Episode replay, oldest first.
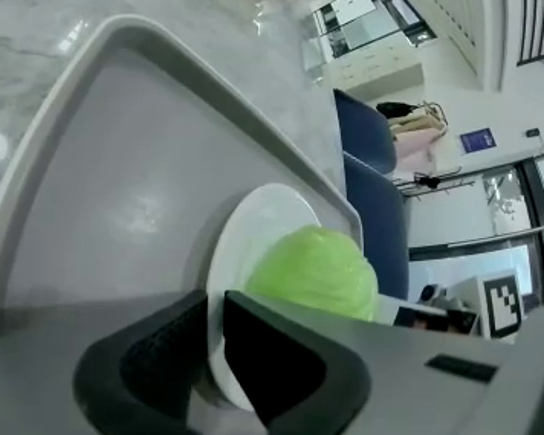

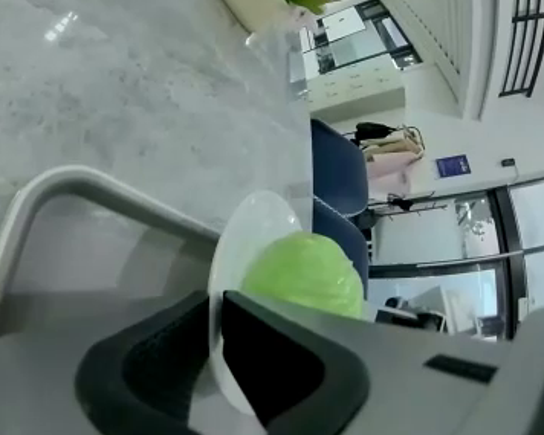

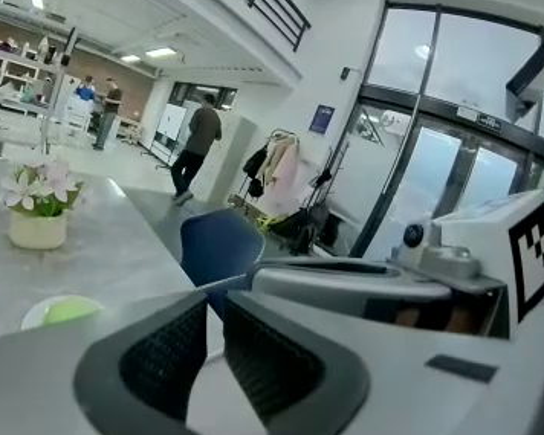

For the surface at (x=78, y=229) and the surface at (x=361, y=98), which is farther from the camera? surface at (x=361, y=98)
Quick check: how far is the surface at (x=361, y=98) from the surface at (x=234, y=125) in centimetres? 215
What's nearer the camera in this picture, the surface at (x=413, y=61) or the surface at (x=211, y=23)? surface at (x=211, y=23)
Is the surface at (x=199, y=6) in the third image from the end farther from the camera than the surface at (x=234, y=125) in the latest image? no
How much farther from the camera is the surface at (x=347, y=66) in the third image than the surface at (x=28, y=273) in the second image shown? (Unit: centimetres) 318
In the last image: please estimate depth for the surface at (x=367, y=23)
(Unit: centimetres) 301
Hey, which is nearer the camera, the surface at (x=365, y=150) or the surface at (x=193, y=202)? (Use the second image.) surface at (x=193, y=202)
